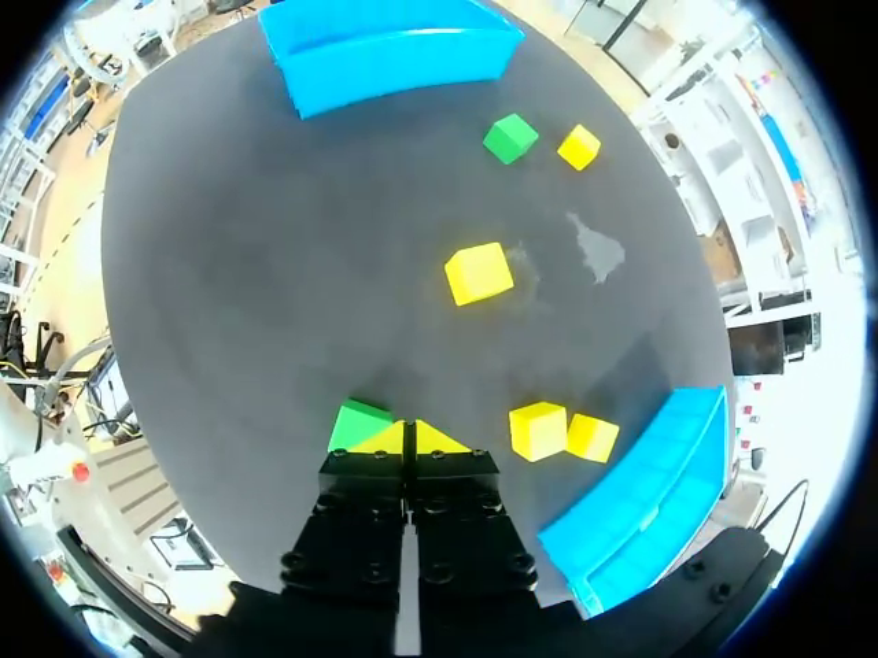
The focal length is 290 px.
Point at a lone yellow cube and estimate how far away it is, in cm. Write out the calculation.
Position in the image: (479, 272)
Edges: (469, 247), (486, 297)
Size in pixels = sqrt((486 - 469)**2 + (297 - 247)**2) = 53 px
Actual size ~ 3.2 cm
Distance from the camera = focal length * actual size / size in pixels = 290 * 3.2 / 53 = 17.5 cm
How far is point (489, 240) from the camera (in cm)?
19.9
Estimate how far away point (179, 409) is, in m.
0.156
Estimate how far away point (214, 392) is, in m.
0.163
